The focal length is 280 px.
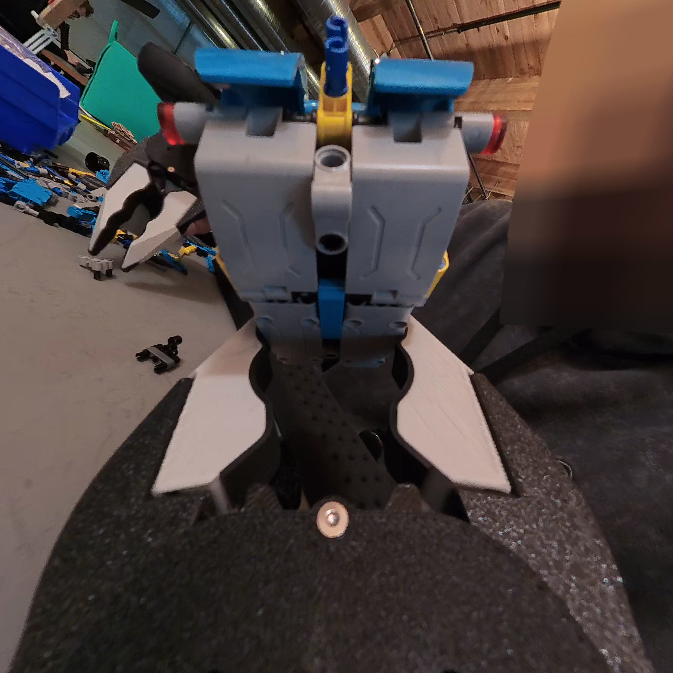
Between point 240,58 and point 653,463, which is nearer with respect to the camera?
point 240,58

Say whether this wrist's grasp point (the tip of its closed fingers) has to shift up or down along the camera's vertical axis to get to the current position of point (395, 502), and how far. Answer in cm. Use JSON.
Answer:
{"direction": "down", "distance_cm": 4.8}

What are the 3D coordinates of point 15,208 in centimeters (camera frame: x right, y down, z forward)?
(-30.3, -12.1, 26.7)

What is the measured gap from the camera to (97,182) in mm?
436

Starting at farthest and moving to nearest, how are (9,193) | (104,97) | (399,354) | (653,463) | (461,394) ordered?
(104,97), (9,193), (653,463), (399,354), (461,394)

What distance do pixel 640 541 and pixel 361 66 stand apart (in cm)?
427.7

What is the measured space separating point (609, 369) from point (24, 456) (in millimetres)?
389

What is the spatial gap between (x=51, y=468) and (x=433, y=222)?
0.607 feet

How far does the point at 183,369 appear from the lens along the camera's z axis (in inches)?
9.39

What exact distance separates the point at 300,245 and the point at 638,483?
289 millimetres

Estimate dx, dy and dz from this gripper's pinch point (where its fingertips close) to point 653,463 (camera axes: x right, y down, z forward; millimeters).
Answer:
(226, 105, 49)

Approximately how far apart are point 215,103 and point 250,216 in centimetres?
2.8

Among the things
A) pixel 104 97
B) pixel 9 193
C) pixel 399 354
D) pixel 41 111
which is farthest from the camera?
pixel 104 97

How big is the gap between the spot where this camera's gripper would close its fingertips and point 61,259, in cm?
26.9

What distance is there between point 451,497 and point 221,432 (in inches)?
2.24

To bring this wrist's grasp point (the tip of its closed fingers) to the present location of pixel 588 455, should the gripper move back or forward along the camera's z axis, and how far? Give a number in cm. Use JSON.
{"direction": "forward", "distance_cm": 6.9}

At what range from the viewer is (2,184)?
277 mm

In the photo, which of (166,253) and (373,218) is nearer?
(373,218)

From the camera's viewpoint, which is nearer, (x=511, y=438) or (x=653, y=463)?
(x=511, y=438)

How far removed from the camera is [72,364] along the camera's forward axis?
0.18 m

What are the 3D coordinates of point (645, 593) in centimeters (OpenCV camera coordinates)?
(20.1, 16.8, 18.4)

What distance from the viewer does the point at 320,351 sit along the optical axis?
0.406 feet

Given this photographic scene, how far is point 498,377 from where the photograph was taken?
10.98 inches

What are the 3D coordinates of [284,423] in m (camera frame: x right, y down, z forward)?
(-0.047, 0.078, 0.255)

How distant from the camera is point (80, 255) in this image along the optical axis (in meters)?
0.27

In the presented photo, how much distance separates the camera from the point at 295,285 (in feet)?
0.28

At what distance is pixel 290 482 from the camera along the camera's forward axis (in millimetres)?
213
